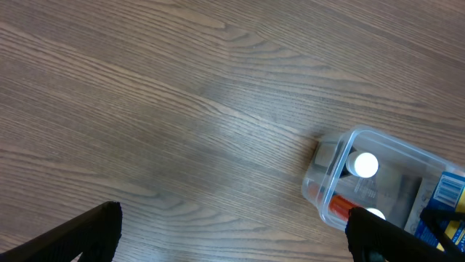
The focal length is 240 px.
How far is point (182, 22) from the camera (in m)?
0.362
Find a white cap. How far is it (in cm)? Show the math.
Position in the image: (362, 161)
Edge pixels: (359, 176), (364, 152)
Apparent size = √((364 - 359)² + (176 - 152)²) = 25 px
True size ≈ 2.8 cm
Depth = focal length · true size / apparent size = 240 · 2.8 / 25 = 26.9 cm
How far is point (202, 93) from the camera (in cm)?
36.6
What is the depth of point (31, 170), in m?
0.339
